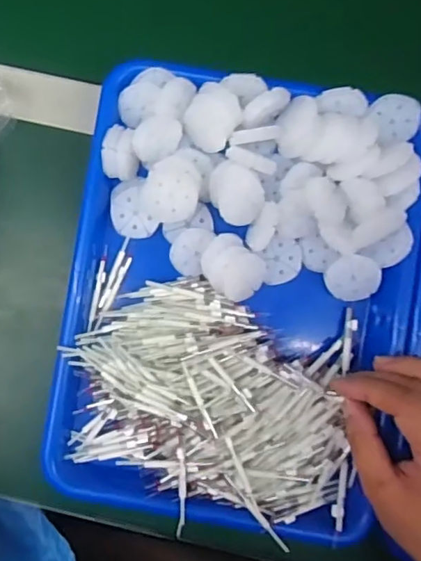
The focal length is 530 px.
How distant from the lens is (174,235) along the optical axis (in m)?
0.409

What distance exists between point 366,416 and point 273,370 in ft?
0.220

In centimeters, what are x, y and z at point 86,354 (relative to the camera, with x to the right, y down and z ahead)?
(-9.3, 5.3, 38.2)

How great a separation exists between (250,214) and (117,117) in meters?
0.125

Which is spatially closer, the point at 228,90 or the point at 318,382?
the point at 228,90

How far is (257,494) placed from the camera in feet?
1.355

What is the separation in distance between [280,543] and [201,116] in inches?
12.28

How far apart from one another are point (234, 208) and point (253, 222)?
0.070ft

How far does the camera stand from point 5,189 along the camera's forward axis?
0.396m

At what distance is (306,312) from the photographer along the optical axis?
439 mm

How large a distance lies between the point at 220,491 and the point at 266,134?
0.260m

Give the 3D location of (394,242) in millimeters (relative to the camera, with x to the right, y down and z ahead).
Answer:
(128, -30, 422)

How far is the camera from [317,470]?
1.403 ft

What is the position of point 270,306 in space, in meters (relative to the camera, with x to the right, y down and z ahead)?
(0.041, 0.018, 0.429)

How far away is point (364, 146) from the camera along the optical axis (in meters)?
0.399

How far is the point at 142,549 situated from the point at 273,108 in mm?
351

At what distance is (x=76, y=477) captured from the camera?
40.2 centimetres

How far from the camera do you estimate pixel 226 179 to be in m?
0.392

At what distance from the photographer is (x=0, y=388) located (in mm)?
409
